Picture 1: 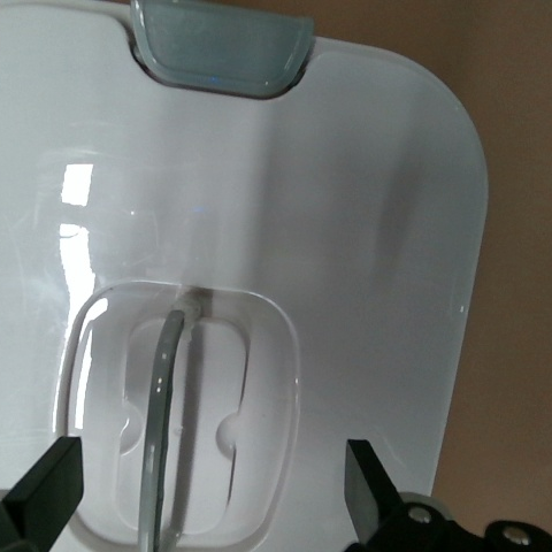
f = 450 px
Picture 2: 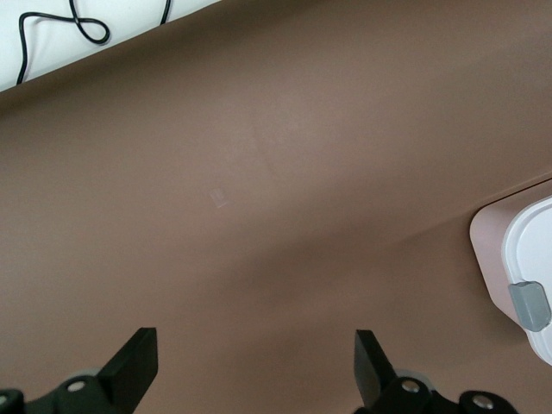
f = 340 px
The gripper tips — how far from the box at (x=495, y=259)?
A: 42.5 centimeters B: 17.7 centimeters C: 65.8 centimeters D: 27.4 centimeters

A

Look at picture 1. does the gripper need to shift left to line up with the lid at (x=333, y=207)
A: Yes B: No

B

